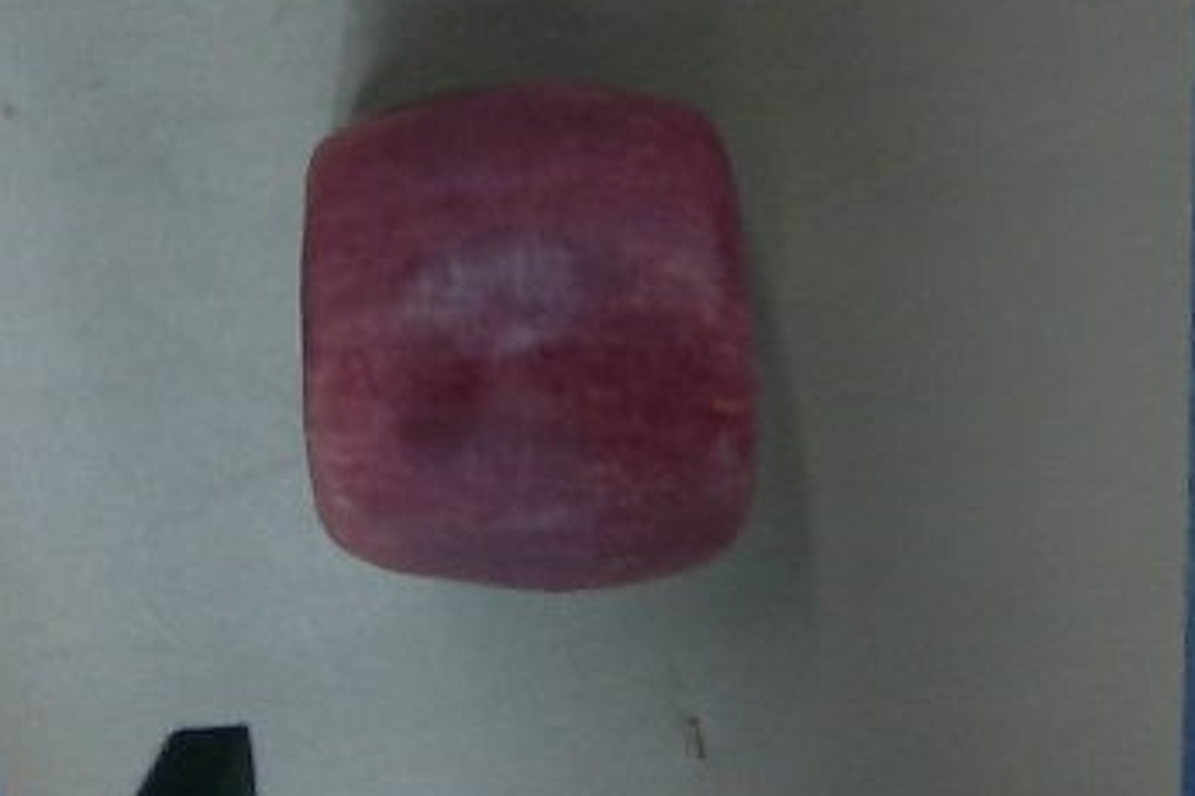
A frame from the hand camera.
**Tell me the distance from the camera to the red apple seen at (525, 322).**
Roughly 21.4 centimeters from the viewpoint.

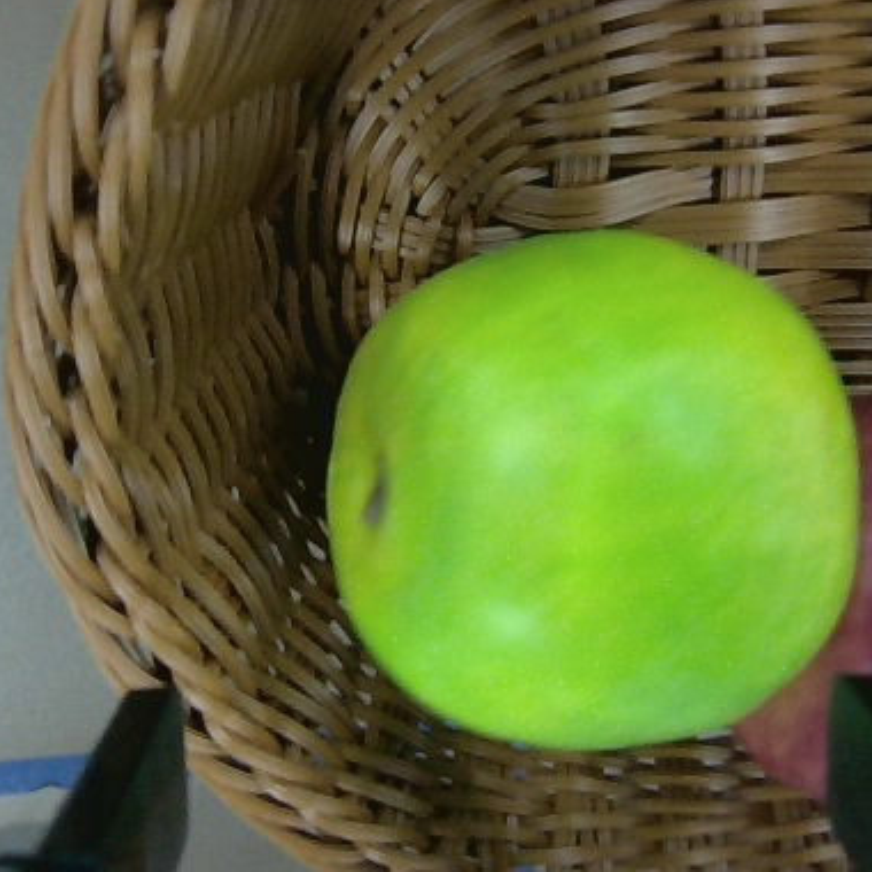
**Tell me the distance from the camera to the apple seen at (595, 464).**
Roughly 14.2 centimeters from the viewpoint.

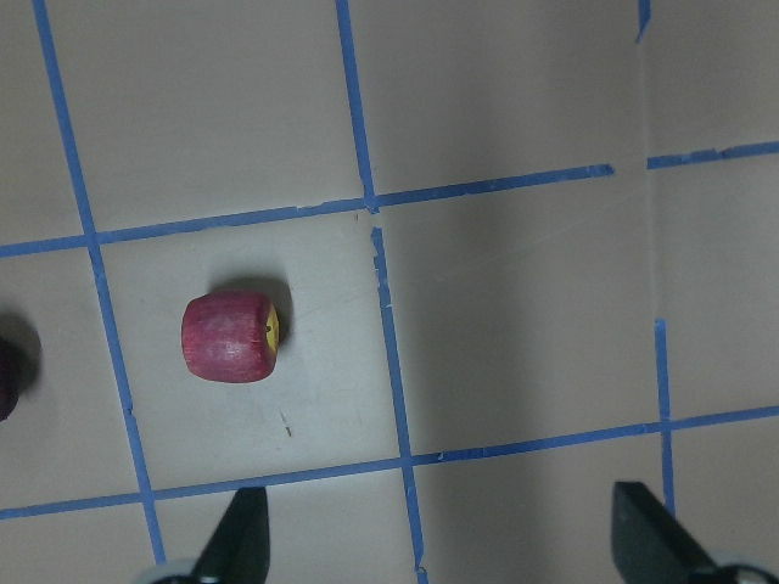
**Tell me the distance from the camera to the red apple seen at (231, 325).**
Roughly 42.7 centimeters from the viewpoint.

